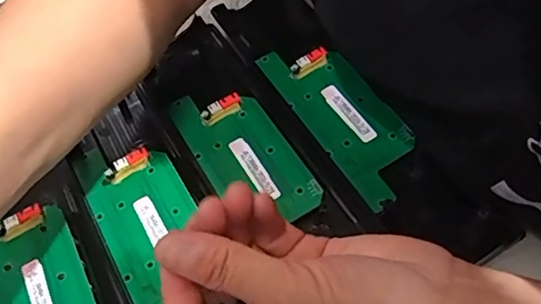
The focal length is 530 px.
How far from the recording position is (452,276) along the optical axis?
20.1 cm

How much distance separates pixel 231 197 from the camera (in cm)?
20.8

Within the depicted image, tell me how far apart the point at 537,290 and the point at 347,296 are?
0.270ft

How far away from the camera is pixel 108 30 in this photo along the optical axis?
25.2 cm

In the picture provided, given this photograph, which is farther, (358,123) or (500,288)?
(358,123)

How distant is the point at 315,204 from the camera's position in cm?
30.8

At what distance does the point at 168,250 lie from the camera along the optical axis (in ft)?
0.634

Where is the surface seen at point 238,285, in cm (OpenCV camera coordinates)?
(-1.2, 4.9, 19.3)

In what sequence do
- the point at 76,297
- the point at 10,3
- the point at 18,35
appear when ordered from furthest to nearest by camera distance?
the point at 76,297, the point at 10,3, the point at 18,35

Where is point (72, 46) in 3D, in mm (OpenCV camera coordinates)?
(-87, -46, 233)

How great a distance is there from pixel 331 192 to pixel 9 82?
182 millimetres

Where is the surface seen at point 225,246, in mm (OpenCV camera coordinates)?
(-17, 35, 197)

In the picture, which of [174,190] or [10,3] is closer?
[10,3]

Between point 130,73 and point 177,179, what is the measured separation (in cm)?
7.7

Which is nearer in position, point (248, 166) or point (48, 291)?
point (48, 291)

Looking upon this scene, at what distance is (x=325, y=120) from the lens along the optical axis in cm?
33.8

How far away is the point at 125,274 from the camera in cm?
29.4

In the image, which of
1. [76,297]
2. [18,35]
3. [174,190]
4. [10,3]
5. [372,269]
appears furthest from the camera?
[174,190]

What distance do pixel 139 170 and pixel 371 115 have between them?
0.150 metres

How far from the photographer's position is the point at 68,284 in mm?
291

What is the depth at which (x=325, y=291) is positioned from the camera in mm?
185

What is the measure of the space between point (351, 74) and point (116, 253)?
0.617ft

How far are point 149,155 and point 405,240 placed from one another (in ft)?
0.573
